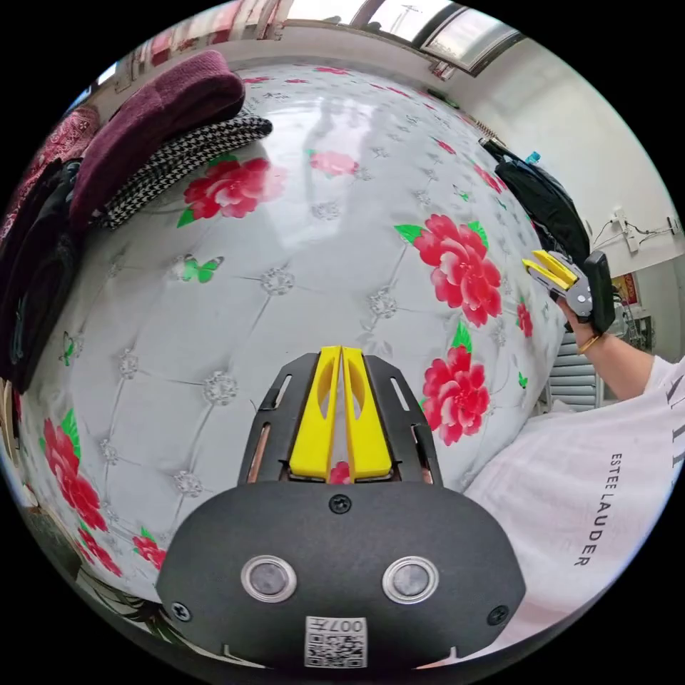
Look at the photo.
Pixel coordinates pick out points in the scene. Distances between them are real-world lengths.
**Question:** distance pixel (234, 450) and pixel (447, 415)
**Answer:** 277 mm

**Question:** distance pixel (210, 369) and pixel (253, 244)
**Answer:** 158 mm

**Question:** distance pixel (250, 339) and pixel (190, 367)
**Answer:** 77 mm

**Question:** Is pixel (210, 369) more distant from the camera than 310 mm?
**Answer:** no

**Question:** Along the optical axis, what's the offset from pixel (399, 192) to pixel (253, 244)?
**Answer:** -83 mm

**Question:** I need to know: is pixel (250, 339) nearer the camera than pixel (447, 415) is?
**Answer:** yes

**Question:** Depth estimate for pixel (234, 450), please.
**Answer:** 180 mm

